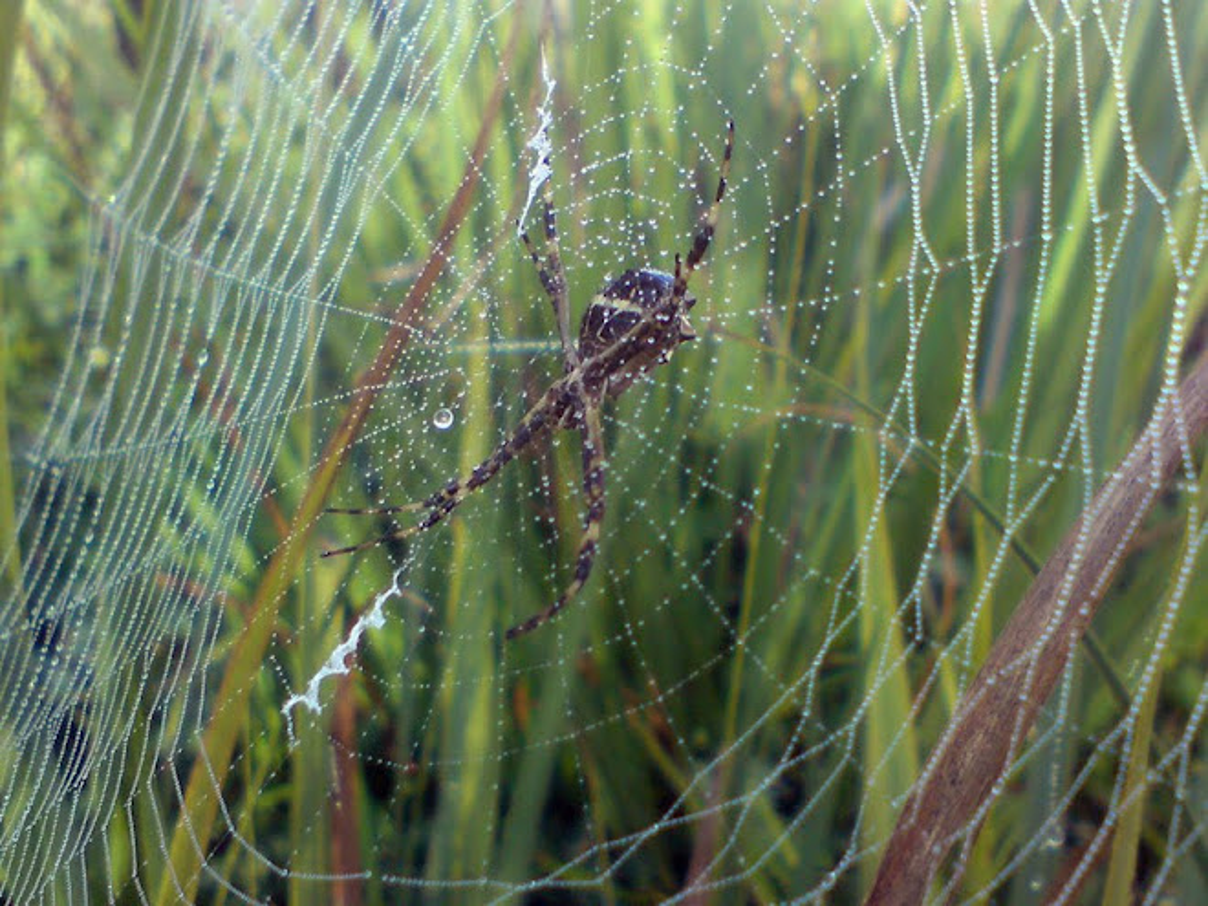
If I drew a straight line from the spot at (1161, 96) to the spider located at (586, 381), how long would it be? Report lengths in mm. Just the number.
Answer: 60
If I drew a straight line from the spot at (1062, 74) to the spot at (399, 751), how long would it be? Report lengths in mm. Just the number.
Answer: 89
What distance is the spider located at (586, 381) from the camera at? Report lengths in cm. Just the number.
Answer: 15.8
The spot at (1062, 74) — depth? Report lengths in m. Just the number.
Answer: 0.166
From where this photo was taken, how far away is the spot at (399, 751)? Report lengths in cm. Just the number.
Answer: 16.1
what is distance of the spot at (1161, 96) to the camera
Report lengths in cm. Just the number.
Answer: 16.1
